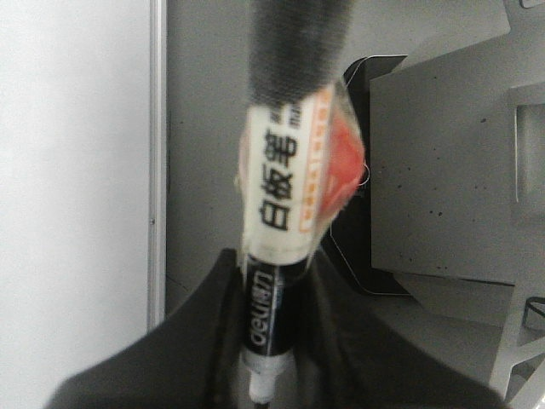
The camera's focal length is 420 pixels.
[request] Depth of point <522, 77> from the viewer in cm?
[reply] 48.4 cm
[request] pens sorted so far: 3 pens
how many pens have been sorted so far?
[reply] 3 pens have been sorted so far.
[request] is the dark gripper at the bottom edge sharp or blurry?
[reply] Blurry
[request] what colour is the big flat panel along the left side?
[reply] White, with a grey edge
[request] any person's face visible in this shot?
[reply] No, there's no face in view.
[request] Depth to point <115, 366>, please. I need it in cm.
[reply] 6.4 cm
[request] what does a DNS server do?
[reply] Turns domain names into IP addresses
